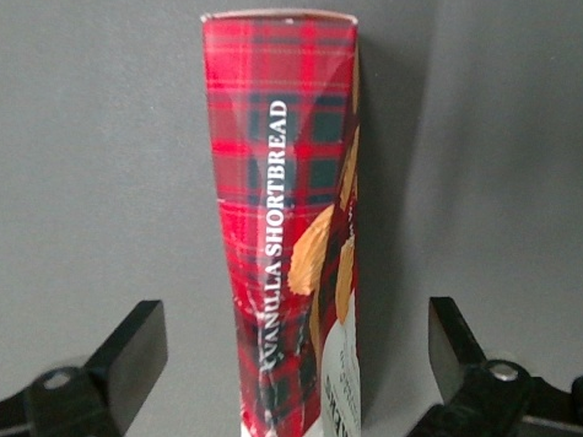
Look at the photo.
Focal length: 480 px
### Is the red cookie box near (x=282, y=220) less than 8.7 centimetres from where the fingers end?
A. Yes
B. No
A

